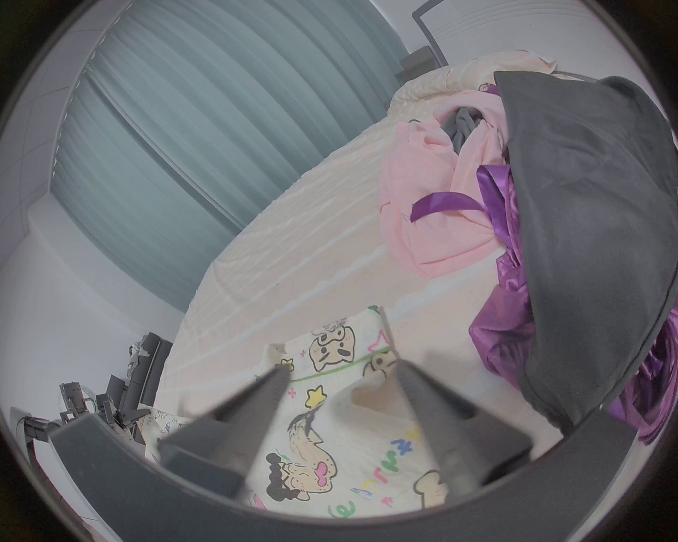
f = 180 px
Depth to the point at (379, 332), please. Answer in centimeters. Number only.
14.1
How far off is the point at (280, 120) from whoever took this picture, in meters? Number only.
0.906
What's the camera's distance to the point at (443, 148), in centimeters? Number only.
13.5
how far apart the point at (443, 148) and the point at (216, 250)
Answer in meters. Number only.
1.703
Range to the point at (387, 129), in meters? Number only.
0.522
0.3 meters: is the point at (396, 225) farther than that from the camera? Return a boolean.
false
